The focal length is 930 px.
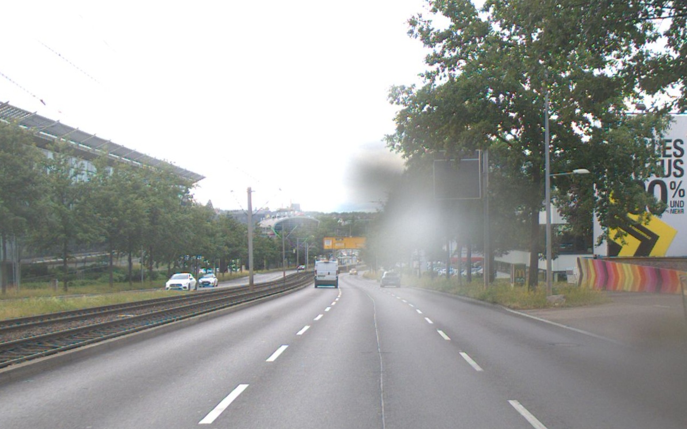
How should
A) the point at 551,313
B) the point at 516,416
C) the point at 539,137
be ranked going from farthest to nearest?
the point at 539,137 > the point at 551,313 > the point at 516,416

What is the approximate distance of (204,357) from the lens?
50.6 ft

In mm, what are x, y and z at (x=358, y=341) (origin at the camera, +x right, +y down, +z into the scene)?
(314, 2486, 19055)

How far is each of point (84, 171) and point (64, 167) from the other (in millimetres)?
1905

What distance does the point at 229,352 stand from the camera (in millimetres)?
16433

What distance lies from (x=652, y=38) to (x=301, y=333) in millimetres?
9604

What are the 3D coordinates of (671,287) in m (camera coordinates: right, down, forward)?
(13.06, 2.78, 36.53)

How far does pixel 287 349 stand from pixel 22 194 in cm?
4939

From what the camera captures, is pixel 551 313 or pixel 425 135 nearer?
pixel 551 313

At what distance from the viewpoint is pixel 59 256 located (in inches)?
2965

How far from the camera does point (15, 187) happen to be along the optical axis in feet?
204

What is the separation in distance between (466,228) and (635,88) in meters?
41.9

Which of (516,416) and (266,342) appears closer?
(516,416)

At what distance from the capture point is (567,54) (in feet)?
54.2

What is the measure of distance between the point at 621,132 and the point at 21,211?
1767 inches

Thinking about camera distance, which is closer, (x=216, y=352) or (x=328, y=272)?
(x=216, y=352)

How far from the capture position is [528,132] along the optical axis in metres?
36.9

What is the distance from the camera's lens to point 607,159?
3608 centimetres

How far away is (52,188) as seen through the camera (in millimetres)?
75636

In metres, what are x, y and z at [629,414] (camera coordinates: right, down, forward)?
(3.00, 2.00, 9.58)

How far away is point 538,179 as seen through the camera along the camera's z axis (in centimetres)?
3875

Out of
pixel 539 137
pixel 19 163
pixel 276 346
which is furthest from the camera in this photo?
pixel 19 163

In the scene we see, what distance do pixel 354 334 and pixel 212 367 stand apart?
281 inches
